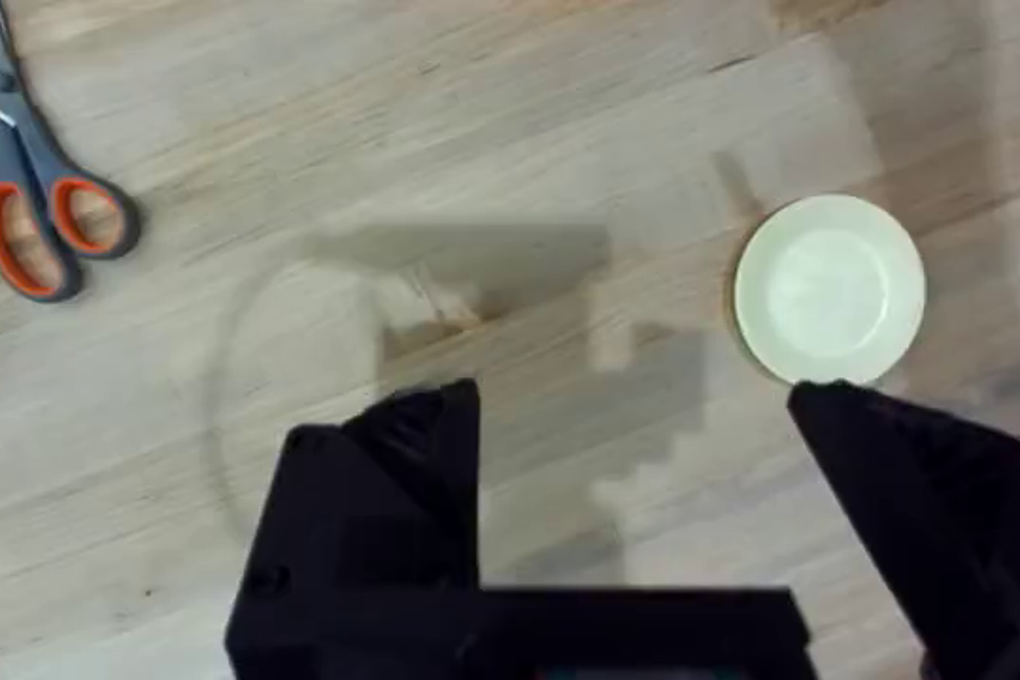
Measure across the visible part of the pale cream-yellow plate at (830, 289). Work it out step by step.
Actual span: about 11.8 cm
Edges: (730, 289), (926, 289)
Span in the image = 926 - 730 = 196 px
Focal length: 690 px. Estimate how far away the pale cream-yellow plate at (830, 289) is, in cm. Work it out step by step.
Distance from the camera = focal length * actual span / span in the image = 690 * 11.8 / 196 = 41.5 cm
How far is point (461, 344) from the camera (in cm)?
40.1
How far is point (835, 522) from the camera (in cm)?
42.0
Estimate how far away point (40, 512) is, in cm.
39.1
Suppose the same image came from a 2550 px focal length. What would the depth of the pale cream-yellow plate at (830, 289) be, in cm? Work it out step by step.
Distance from the camera = focal length * actual span / span in the image = 2550 * 11.8 / 196 = 153.5 cm
